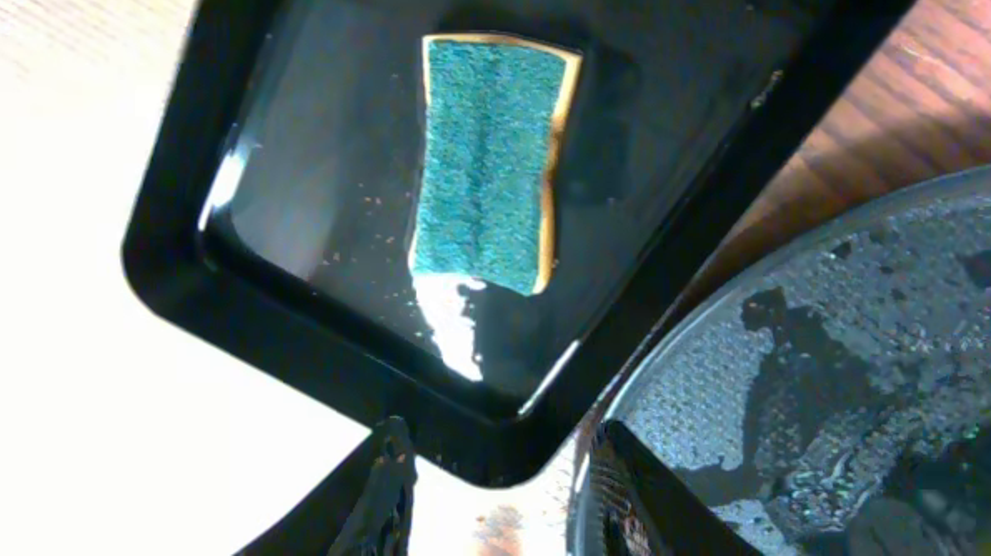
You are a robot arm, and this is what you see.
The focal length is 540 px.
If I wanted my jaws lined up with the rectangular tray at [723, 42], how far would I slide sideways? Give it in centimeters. 8.1 centimeters to the right.
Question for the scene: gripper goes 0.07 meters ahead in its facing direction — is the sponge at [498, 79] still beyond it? Yes.
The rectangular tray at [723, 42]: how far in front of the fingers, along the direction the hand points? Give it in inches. That'd be 5.4 inches.
